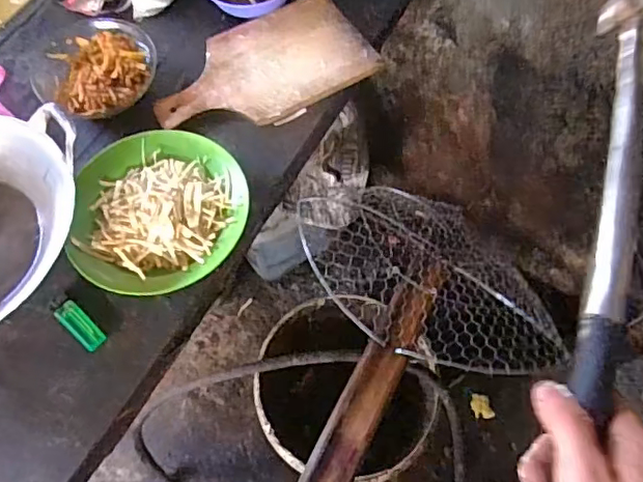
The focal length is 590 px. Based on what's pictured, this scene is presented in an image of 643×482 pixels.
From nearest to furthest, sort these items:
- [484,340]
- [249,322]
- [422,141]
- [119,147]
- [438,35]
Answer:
[484,340]
[119,147]
[438,35]
[422,141]
[249,322]

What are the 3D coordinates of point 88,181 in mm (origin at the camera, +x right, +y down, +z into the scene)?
(-291, -74, 716)

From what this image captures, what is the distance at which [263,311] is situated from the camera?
5.159ft

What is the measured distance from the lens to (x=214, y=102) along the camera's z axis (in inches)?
31.46

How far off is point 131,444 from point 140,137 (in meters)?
0.88

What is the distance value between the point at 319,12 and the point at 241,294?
2.861ft

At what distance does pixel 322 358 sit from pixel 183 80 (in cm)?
50.1

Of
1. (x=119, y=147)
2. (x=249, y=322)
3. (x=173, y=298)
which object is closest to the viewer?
(x=173, y=298)

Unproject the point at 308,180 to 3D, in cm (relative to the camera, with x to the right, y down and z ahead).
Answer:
(-2.8, -12.9, 125.1)

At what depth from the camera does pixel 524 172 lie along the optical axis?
1.29m

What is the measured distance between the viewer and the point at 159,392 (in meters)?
1.40

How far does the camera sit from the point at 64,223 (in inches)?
24.46

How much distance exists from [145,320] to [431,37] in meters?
0.77

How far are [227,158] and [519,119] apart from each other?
0.68 m

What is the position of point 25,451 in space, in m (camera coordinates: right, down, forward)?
(-0.303, 0.216, 0.592)

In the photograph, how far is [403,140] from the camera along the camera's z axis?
1392mm

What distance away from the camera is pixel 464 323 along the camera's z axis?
0.58m

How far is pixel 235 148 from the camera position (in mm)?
785

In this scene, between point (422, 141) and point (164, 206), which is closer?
point (164, 206)

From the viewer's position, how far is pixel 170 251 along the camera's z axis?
67.0 centimetres

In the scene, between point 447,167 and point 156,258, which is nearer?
point 156,258

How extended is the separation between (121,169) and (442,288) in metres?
0.42

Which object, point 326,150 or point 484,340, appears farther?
point 326,150
